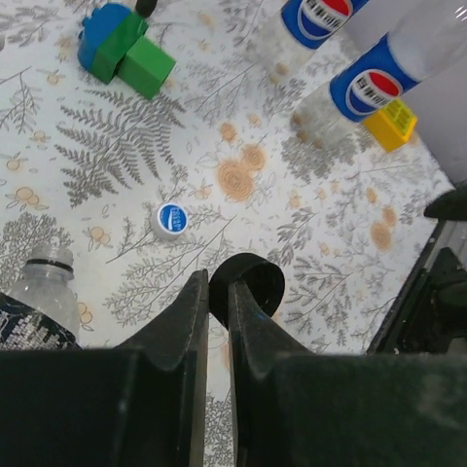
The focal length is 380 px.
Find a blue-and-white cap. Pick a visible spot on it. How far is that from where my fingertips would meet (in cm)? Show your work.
Where the fingertips would meet: pixel (219, 283), depth ≈ 14.9 cm
Blue-and-white cap: pixel (173, 219), depth ≈ 32.5 cm
Ahead = object depth − fingertip depth = 32.5 − 14.9 = 17.6 cm
Right of the fingertips ≈ -4.1 cm
Down from the fingertips ≈ -3.3 cm
Distance = √(ahead² + right² + down²) = √(17.6² + (-4.1)² + (-3.3)²) = 18.4 cm
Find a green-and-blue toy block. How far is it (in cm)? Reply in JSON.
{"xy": [122, 53], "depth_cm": 32.7}
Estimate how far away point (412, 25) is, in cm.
33.0
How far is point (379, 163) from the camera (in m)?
0.535
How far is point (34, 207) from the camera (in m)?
0.285
